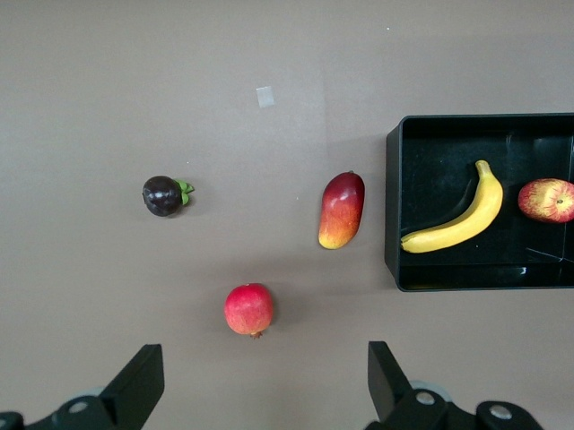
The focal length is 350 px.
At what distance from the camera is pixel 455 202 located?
22.40 inches

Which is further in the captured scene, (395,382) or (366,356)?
(366,356)

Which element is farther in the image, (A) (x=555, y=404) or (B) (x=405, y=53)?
(A) (x=555, y=404)

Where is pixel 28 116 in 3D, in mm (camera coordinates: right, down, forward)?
(-419, -165, 552)

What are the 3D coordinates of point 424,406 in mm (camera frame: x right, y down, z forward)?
(39, 54, 100)

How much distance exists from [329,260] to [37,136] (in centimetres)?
51.7

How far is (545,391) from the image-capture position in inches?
24.28

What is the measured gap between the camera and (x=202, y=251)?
0.583 metres

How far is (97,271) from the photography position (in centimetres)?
58.9

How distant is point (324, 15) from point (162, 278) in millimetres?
497

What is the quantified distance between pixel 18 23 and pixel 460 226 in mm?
749

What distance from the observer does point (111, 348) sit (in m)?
0.609

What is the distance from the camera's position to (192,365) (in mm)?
614

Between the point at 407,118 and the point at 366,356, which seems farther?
the point at 366,356

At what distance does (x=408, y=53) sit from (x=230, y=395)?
0.651 meters

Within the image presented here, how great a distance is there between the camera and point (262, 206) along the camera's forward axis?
1.871ft

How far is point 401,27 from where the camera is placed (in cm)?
53.1

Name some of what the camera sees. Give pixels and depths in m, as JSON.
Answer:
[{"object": "elongated dark-red fruit", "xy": [341, 210], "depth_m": 0.516}, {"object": "yellow banana", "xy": [462, 225], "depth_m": 0.535}, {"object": "black box", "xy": [392, 206], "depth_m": 0.520}, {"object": "pomegranate", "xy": [248, 309], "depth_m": 0.529}, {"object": "small red apple", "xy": [547, 200], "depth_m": 0.511}, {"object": "small dark purple fruit", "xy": [163, 196], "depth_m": 0.518}]
